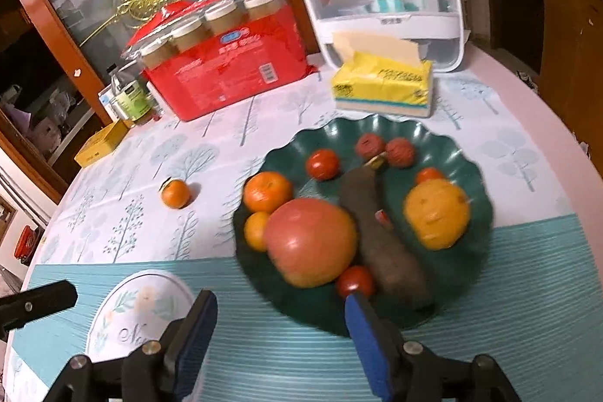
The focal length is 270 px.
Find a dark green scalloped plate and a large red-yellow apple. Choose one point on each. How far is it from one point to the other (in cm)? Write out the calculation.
Dark green scalloped plate: pixel (454, 268), depth ~ 16.5 cm
Large red-yellow apple: pixel (310, 235), depth ~ 17.2 cm
Difference in the image plane ~ 11.3 cm
Depth difference = 17.2 - 16.5 = 0.7 cm
Straight-line distance = sqrt(difference in the image plane**2 + depth difference**2) = sqrt(11.3**2 + 0.7**2) = 11.3 cm
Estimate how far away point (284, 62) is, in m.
0.41
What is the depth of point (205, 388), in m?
0.19
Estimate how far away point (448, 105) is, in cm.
28.6
